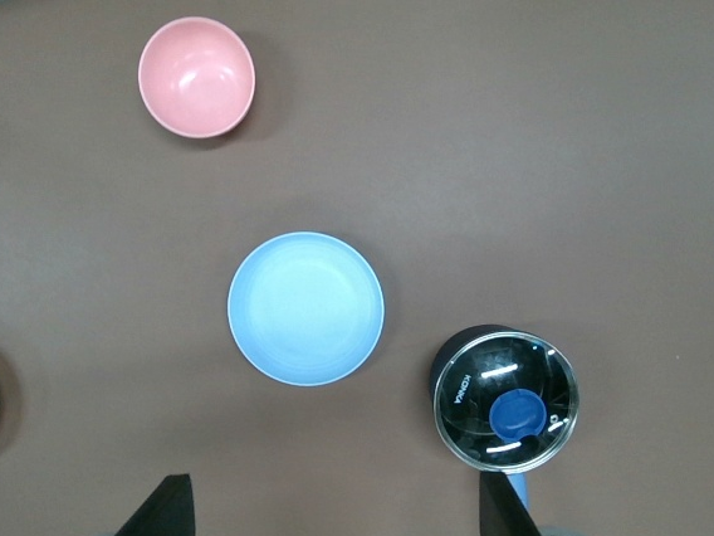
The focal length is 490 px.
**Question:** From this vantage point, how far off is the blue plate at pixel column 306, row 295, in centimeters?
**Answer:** It's 63.9 cm away.

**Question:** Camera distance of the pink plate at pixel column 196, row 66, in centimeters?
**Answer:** I'd say 60.3 cm.

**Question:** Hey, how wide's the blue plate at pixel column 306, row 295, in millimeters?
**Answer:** I'd put it at 199 mm.

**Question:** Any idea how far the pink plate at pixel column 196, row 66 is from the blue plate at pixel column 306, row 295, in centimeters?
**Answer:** Roughly 31.7 cm in a straight line.

